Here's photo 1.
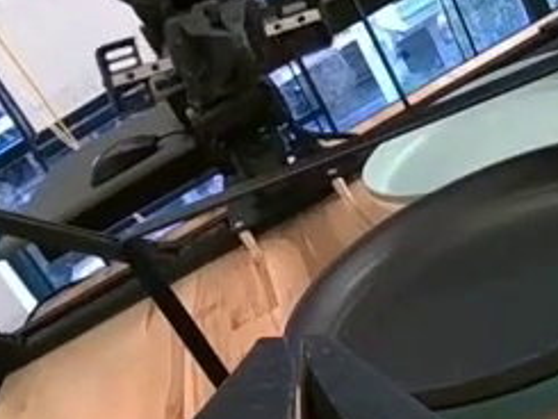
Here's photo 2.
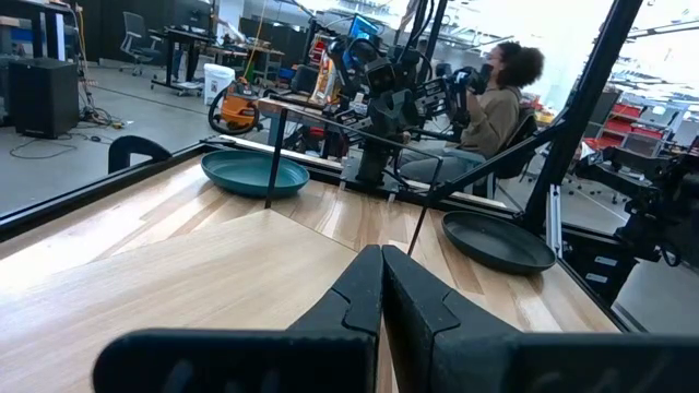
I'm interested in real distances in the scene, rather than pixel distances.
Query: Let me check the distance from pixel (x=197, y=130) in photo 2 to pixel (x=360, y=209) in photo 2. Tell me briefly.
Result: About 137.9 in, straight-line.
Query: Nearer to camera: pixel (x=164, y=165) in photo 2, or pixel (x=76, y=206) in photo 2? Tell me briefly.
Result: Closer: pixel (x=76, y=206) in photo 2
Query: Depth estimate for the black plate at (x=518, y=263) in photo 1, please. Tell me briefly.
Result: 14.3 in or so.
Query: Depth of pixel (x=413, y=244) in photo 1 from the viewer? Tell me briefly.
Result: It's about 16.3 in away.
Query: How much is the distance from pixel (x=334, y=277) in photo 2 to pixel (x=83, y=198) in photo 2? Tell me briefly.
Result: I get 13.9 in.
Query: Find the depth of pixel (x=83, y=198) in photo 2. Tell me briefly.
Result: 17.9 in from the camera.
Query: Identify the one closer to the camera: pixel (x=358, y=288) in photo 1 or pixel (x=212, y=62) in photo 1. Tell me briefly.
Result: pixel (x=358, y=288) in photo 1
